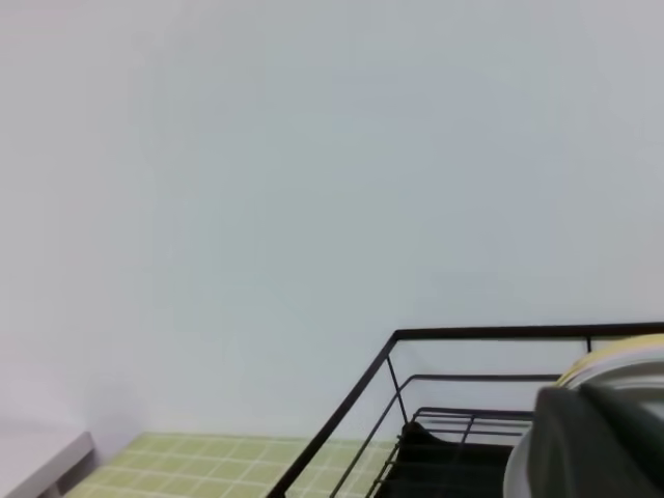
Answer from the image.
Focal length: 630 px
Operator: Tell me the distance from the viewpoint to the spot at pixel (300, 268).
a. 6.2 in b. 24.1 in c. 47.4 in d. 12.2 in
Robot: b.
Operator: what is distance between the spot at pixel (300, 268) and the spot at pixel (243, 265)
a. 1.7 in b. 1.1 in c. 0.8 in d. 2.5 in
Robot: d.
Operator: How far away does the spot at pixel (433, 21) sit from the point where this was shot?
a. 8.9 in b. 19.2 in
Robot: b.
Operator: Report the depth value at the spot at pixel (313, 78).
a. 21.2 in b. 4.5 in c. 12.7 in d. 7.6 in
Robot: a.
Operator: Of the spot at pixel (123, 189) and the spot at pixel (457, 308), which one is farther from the camera?
a. the spot at pixel (457, 308) b. the spot at pixel (123, 189)
Robot: b.
